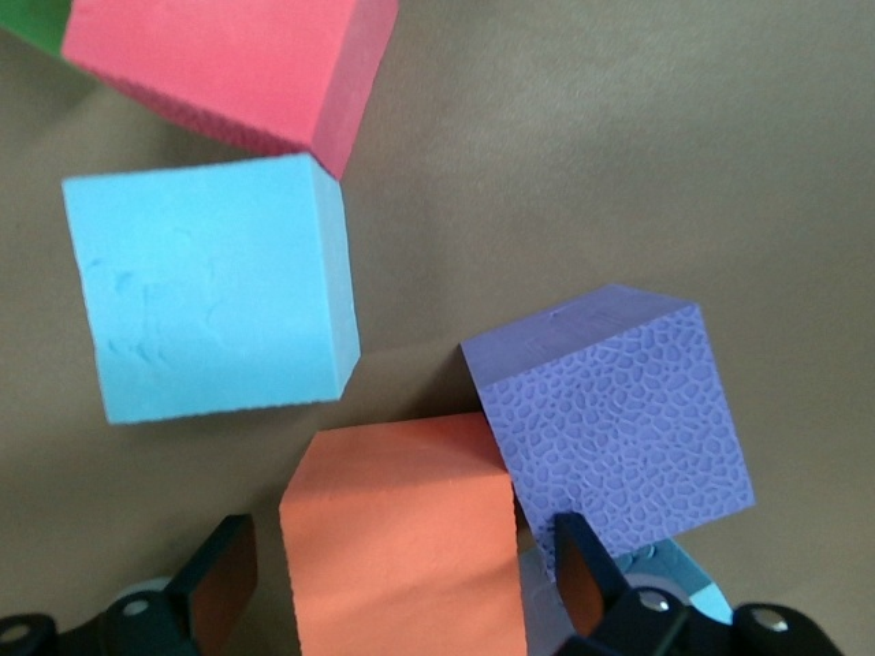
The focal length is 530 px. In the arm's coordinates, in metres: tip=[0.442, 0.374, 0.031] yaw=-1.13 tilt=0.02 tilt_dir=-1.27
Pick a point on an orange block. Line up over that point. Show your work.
Orange block: pixel (402, 535)
Going straight down, the gripper lands at: (405, 522)
Offset right in the image: about 0.000 m
Offset up in the image: about 0.008 m (measured parallel to the ground, though from here the point appears below the landing spot)
Image right, in the arm's axes = (cos(yaw), sin(yaw)) = (cos(-1.13), sin(-1.13)) = (0.427, -0.904)
Image up, in the arm's axes = (-sin(yaw), cos(yaw)) = (0.904, 0.427)
Move = offset right * image right + offset up * image up = 0.000 * (0.427, -0.904) + 0.008 * (0.904, 0.427) = (0.007, 0.003) m
New position = tip + move = (0.442, 0.374) + (0.007, 0.003) = (0.449, 0.377) m
Length of the move = sqrt(0.007^2 + 0.003^2) = 0.008 m
Lined up before moving (within 0.02 m)? 0.008 < 0.02, so yes
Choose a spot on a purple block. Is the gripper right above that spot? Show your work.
Purple block: pixel (617, 409)
Going straight down, the gripper lands at: (405, 522)
Offset right in the image: about 0.057 m
Offset up in the image: about 0.041 m
Image right, in the arm's axes = (cos(yaw), sin(yaw)) = (cos(-1.13), sin(-1.13)) = (0.427, -0.904)
Image up, in the arm's axes = (-sin(yaw), cos(yaw)) = (0.904, 0.427)
Move = offset right * image right + offset up * image up = 0.057 * (0.427, -0.904) + 0.041 * (0.904, 0.427) = (0.061, -0.034) m
New position = tip + move = (0.442, 0.374) + (0.061, -0.034) = (0.503, 0.340) m
Length of the move = sqrt(0.061^2 + (-0.034)^2) = 0.070 m
Lined up (within 0.02 m)? 0.070 >= 0.02, so no
